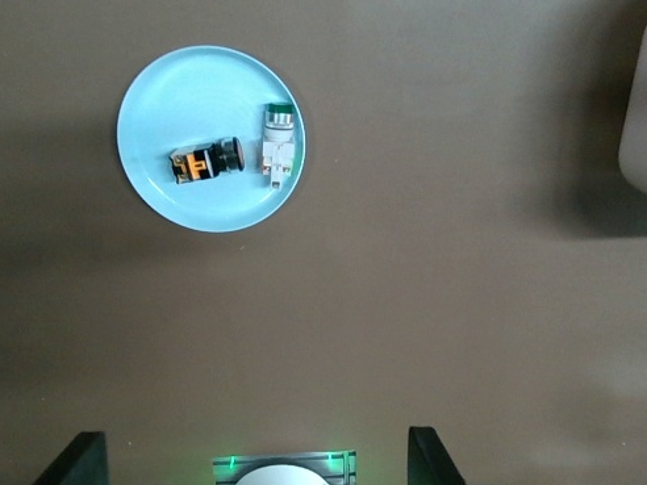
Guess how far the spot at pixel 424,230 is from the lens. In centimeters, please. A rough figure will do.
Around 57 cm.
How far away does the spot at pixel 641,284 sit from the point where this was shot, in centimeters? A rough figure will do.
Around 61 cm.
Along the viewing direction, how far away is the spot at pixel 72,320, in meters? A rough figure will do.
Around 0.58 m.
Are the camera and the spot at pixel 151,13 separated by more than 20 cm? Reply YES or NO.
YES.
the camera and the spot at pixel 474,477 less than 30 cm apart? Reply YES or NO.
NO.
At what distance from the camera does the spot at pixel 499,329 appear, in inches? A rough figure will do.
Around 25 in.
